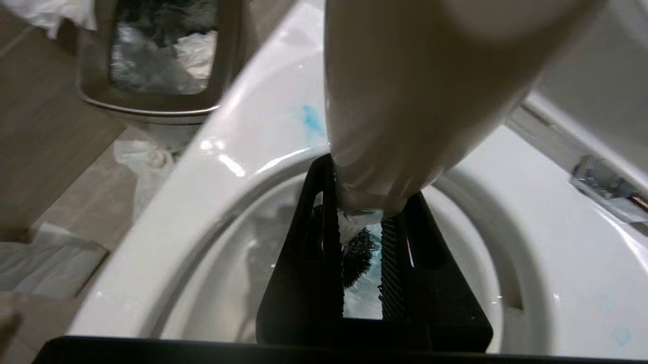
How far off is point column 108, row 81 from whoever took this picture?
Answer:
Approx. 0.374 metres
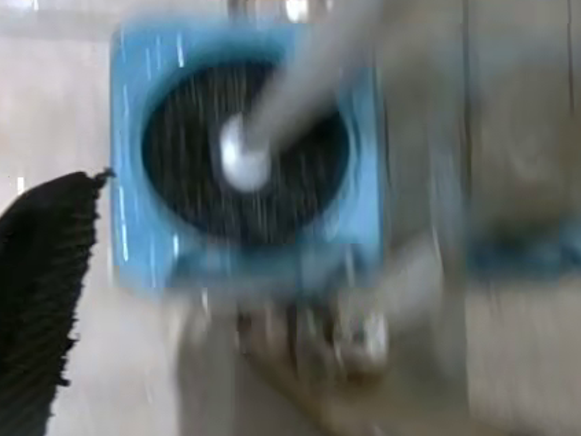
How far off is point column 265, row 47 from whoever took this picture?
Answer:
Approx. 0.343 metres
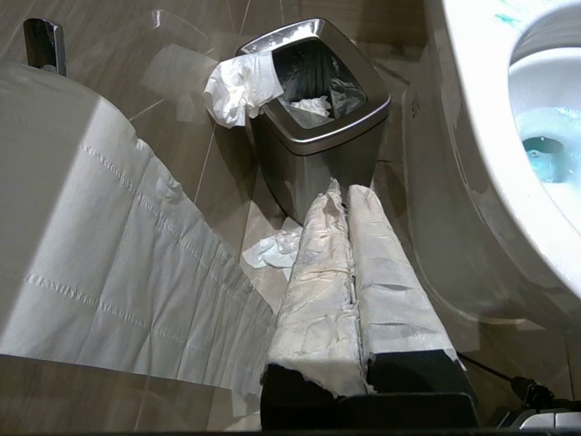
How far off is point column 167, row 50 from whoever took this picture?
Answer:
Approx. 0.426 metres
